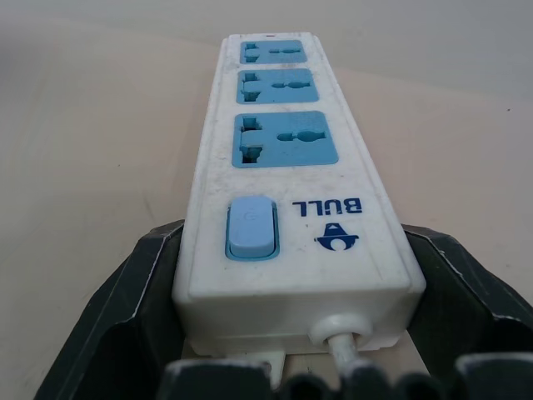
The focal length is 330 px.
the blue switch camera distance: 7.5 cm
the blue switch grip opening: 1.1 cm
